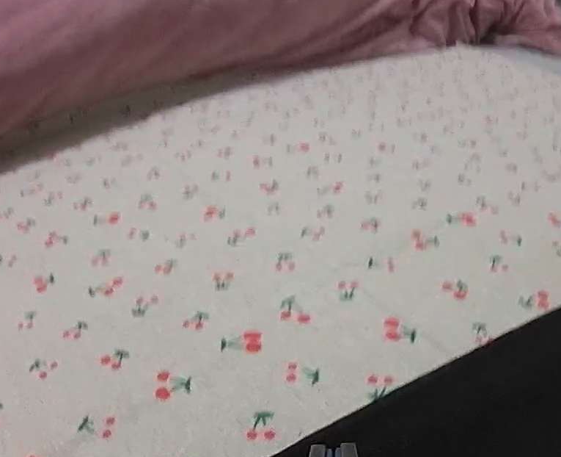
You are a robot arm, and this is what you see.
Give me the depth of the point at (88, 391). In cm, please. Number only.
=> 19
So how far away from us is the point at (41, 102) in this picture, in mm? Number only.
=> 409
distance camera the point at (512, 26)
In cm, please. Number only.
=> 83
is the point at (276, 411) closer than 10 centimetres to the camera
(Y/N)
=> N
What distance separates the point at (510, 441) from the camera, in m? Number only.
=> 0.15
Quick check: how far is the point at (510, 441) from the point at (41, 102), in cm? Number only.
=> 41
